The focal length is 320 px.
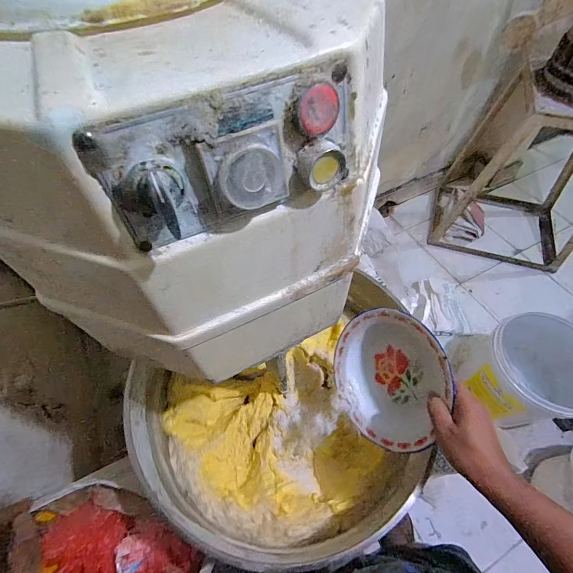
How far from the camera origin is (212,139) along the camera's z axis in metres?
0.161

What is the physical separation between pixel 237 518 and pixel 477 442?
39.0cm

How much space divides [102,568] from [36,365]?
23.23 inches

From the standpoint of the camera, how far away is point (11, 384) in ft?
2.630

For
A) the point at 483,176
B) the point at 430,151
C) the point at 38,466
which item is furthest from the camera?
the point at 430,151

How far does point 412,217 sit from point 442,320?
0.698m

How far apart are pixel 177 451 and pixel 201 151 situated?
567 mm

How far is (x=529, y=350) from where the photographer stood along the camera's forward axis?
3.792ft

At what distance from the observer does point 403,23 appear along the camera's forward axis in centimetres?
115.8

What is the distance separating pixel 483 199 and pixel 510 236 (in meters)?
0.282

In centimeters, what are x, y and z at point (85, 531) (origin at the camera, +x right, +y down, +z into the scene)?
(-33.9, 41.4, 53.4)

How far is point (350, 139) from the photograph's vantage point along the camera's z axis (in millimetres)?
212

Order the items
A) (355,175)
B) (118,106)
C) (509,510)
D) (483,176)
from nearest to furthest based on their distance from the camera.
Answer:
(118,106), (355,175), (509,510), (483,176)

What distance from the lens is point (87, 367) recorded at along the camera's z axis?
104.9cm

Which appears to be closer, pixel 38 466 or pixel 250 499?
pixel 250 499

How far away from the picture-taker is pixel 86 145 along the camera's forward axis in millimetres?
148

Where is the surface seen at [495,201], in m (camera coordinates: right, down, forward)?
(1.252, -0.506, 1.891)

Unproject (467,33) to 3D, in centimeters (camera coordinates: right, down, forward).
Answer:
(77.0, -107.4, 134.2)

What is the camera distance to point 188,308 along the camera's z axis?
244 millimetres

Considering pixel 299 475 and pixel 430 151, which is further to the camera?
pixel 430 151

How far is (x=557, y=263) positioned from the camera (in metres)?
1.598

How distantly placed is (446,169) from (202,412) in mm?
1962

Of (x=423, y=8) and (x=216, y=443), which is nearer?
(x=216, y=443)
